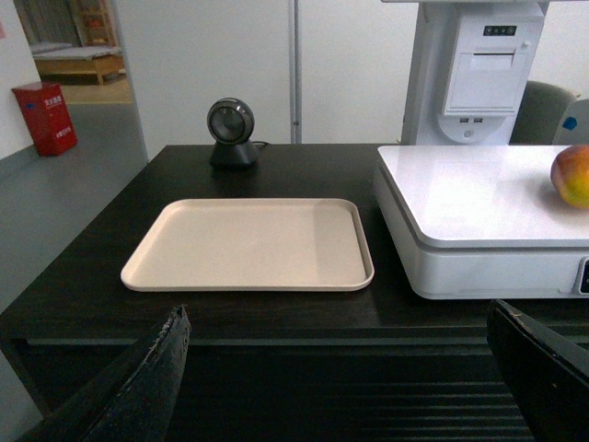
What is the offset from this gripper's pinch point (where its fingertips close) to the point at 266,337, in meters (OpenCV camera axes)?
(-0.047, 0.090, 0.281)

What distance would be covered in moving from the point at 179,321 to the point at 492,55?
638 millimetres

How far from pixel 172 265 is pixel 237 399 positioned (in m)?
0.180

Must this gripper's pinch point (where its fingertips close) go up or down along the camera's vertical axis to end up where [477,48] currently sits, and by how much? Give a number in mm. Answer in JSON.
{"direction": "up", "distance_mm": 296}

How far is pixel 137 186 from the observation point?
684mm

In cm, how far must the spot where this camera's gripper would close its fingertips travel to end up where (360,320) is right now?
29.9

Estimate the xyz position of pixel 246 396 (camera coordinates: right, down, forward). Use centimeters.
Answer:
(-6.4, 18.8, 41.1)

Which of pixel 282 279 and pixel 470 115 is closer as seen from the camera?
pixel 282 279

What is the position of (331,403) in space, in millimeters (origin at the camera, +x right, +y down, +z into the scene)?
(32, 199, 418)

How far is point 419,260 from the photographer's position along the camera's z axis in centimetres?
37.9

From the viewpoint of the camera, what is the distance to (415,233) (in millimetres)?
391

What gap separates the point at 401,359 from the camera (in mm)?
392

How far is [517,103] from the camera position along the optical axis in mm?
604

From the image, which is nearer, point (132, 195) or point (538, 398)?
point (538, 398)

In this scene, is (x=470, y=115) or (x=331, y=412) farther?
(x=470, y=115)

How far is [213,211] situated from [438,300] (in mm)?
363

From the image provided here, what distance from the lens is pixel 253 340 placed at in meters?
0.382

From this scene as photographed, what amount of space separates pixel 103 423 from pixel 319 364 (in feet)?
1.145

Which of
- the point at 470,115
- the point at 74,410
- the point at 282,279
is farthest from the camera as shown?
the point at 470,115

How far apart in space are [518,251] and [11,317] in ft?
1.750

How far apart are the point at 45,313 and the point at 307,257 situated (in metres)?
0.302

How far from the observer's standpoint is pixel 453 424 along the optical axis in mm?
439

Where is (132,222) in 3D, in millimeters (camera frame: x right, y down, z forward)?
(-263, -10, 568)

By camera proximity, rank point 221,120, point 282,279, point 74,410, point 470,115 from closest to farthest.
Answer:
point 74,410
point 282,279
point 470,115
point 221,120

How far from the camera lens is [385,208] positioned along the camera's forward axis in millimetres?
522

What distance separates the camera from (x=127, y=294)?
0.426 metres

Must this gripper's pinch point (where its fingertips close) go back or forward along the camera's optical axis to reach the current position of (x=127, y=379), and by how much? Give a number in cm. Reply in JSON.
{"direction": "back", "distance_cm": 2.6}
